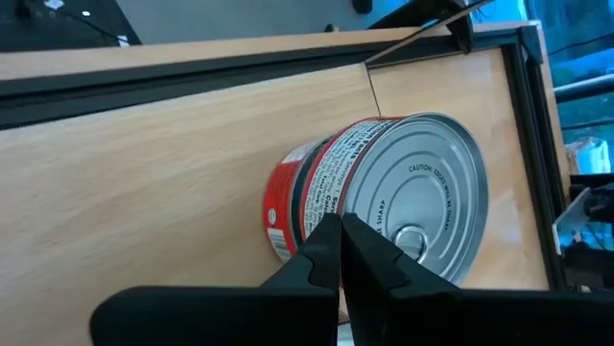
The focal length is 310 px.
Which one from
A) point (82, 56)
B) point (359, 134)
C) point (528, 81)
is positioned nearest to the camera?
point (359, 134)

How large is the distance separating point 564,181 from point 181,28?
40.42 inches

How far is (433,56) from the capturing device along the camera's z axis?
0.334m

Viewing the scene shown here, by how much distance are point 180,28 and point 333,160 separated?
3.300 ft

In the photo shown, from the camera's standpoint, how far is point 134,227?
13.6 centimetres

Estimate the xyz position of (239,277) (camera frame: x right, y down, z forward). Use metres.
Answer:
(-0.037, 0.053, 0.162)

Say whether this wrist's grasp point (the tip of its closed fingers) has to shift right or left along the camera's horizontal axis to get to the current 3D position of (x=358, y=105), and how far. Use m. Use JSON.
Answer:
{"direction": "right", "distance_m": 0.024}

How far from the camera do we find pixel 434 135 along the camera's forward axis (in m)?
0.124

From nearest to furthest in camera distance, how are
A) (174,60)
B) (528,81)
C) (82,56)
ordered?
(82,56) < (174,60) < (528,81)

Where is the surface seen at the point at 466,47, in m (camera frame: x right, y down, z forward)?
(0.176, -0.143, 0.346)

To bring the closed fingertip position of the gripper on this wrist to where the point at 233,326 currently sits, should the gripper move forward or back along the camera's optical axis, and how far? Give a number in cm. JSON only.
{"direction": "back", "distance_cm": 7.4}

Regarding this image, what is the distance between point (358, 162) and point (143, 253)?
0.339 feet

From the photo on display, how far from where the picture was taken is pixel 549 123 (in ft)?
1.572

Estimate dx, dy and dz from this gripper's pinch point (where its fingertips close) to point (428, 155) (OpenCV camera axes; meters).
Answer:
(0.037, -0.027, 0.014)

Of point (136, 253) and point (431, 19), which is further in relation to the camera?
point (431, 19)

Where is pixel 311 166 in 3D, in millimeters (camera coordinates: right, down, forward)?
(1, -4, 136)

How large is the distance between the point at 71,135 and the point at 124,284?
0.215 ft

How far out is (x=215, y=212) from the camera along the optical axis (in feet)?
0.516

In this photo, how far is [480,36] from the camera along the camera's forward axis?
384mm

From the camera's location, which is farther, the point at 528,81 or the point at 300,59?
the point at 528,81

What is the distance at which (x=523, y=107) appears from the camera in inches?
17.78

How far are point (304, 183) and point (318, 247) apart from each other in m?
0.059

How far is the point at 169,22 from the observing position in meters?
0.915

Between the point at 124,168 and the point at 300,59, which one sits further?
the point at 300,59

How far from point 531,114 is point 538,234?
18.6cm

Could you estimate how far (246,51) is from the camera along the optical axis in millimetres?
199

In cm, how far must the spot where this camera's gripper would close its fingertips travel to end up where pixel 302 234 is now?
2.8
